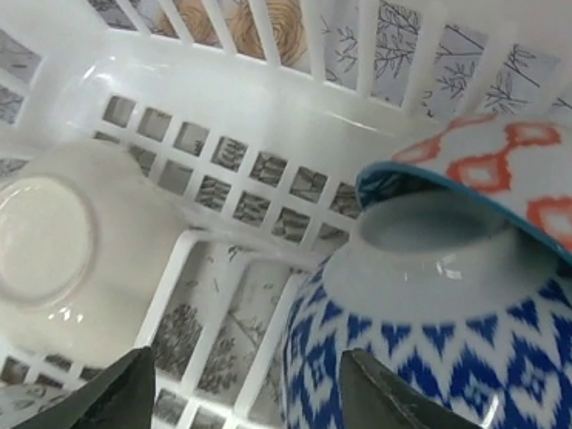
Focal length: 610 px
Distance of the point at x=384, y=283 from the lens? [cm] around 16.7 centimeters
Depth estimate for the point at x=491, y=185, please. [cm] around 16.0 centimeters
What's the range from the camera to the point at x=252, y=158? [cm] around 28.3 centimeters
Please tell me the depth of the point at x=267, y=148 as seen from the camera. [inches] around 11.1 inches
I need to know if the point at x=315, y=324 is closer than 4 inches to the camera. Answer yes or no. no
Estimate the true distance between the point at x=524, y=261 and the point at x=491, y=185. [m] around 0.022 meters
